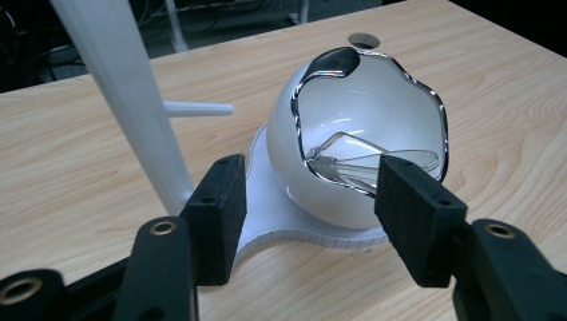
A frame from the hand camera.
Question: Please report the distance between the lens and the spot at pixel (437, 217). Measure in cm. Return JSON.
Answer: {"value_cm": 7.2}

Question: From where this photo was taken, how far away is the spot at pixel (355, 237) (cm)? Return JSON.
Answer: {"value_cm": 28.8}

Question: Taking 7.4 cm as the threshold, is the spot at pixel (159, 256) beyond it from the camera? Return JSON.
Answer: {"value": false}

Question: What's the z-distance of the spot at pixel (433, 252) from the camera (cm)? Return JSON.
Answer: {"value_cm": 7.5}

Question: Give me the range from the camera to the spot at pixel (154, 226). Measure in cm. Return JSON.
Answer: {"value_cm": 6.8}

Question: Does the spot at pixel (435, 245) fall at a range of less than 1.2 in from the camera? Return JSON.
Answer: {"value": false}

